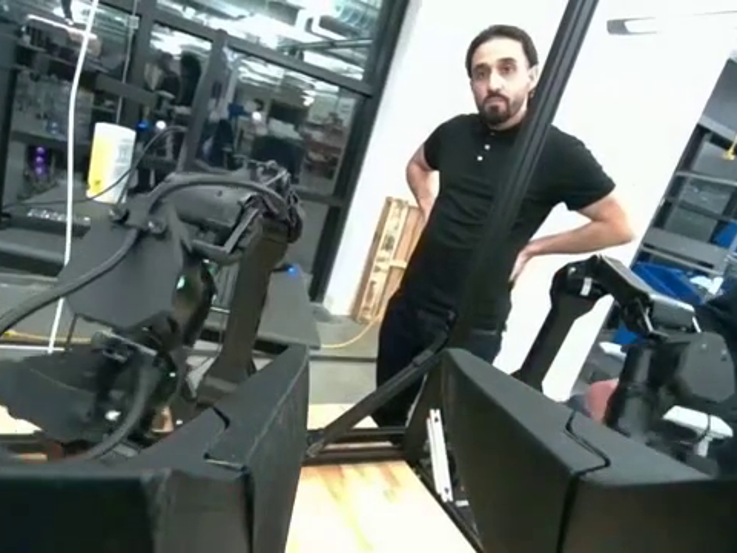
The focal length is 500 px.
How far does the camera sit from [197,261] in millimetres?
334

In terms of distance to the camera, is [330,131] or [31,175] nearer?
[31,175]

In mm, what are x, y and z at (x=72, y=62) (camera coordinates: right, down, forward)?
(-605, -439, 968)

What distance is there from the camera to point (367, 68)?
142.60 inches

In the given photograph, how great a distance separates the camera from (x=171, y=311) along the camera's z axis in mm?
290

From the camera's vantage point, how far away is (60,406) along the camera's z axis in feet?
1.025

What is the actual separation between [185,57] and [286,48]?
0.699m

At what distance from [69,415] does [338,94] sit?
3613 millimetres

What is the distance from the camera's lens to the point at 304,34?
11.349 ft

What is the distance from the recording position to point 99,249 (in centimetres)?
29.2

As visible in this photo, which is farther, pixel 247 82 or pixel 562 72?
pixel 247 82

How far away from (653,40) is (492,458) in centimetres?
333.7

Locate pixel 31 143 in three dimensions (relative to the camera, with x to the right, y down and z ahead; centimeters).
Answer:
(-204.8, -80.9, 285.0)

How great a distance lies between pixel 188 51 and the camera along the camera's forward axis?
10.646 ft

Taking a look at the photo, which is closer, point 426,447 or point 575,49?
point 575,49

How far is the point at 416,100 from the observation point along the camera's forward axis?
3.502 metres

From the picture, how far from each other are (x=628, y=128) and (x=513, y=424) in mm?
3269

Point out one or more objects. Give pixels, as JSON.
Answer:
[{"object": "person", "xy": [455, 194]}]
